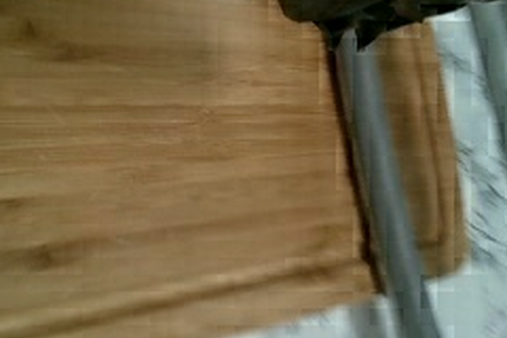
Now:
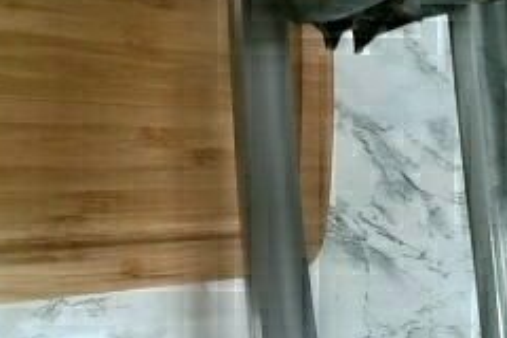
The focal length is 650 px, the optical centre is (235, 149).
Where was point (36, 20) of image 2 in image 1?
[271, 95]
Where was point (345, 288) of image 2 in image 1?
[470, 284]
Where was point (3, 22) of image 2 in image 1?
[252, 100]
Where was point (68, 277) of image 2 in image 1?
[325, 298]
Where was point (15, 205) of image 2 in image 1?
[284, 246]
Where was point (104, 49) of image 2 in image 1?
[314, 113]
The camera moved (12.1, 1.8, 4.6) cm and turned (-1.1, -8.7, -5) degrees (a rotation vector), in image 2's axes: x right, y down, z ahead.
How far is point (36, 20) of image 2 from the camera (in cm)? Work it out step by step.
Same point in image 1: (271, 95)
Lens distortion: small
Corrected for the turn = (271, 95) rotated by (1.1, 8.7, 5) degrees = (377, 89)
Shift in x = 377 - 36 = 341 px
Pixels from centre = 377 - 235 = 142 px
Depth = (focal length * move right - pixels from centre * move ahead) / shift = (650 * 12.1 - 142 * 4.6) / 341 = (7865 - 653.2) / 341 = 7211.8 / 341 = 21.1 cm
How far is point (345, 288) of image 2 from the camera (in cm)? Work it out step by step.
Same point in image 1: (470, 284)
Lens distortion: small
Corrected for the turn = (470, 284) rotated by (1.1, 8.7, 5) degrees = (574, 306)
Shift in x = 574 - 345 = 229 px
Pixels from centre = 574 - 235 = 339 px
Depth = (focal length * move right - pixels from centre * move ahead) / shift = (650 * 12.1 - 339 * 4.6) / 229 = (7865 - 1559.4) / 229 = 6305.6 / 229 = 27.5 cm
